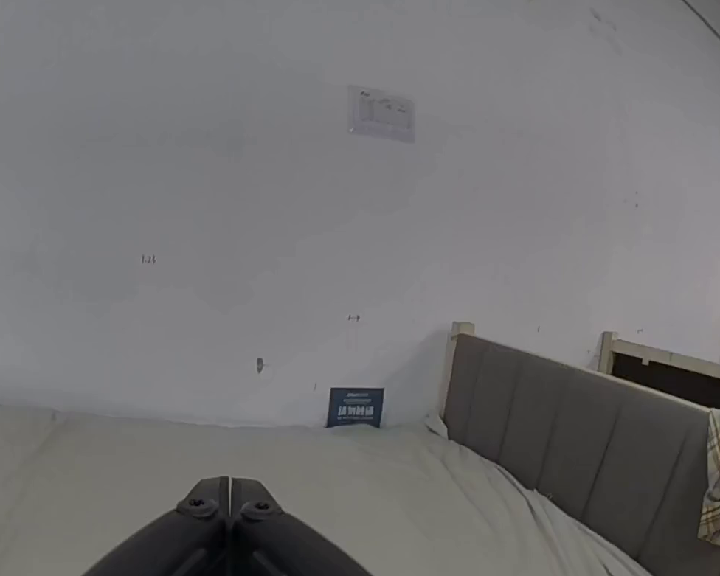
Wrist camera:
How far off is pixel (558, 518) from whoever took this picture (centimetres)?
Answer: Pixel (558, 518) has a depth from the camera of 70.0cm.
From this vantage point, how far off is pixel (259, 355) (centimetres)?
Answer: The depth of pixel (259, 355) is 117.1cm.
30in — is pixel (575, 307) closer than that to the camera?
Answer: No.
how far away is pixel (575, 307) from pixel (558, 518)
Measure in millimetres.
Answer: Between pixel (558, 518) and pixel (575, 307), the distance is 1064mm.
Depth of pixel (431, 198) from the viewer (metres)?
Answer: From the viewpoint of this photo, pixel (431, 198) is 1.344m away.
